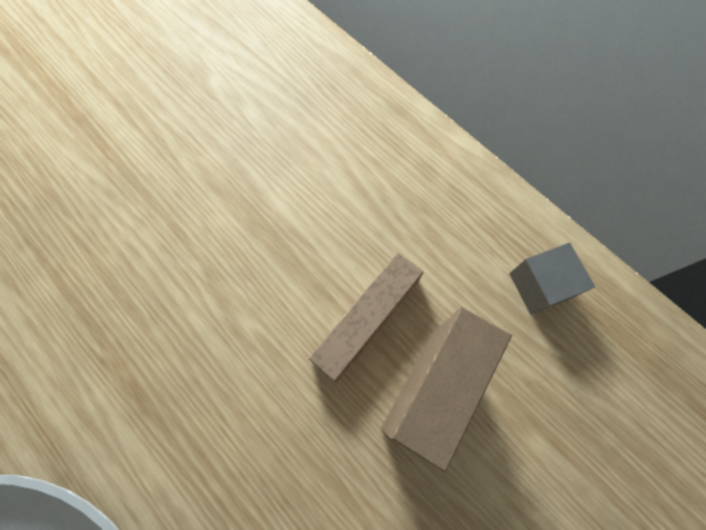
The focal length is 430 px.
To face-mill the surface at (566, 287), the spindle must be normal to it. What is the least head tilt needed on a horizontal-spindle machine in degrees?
90
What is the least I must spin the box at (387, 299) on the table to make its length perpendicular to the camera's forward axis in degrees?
50
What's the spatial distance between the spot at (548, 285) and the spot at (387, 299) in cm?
9.9
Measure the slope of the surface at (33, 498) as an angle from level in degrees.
28
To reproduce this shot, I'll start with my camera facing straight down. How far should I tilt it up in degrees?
18
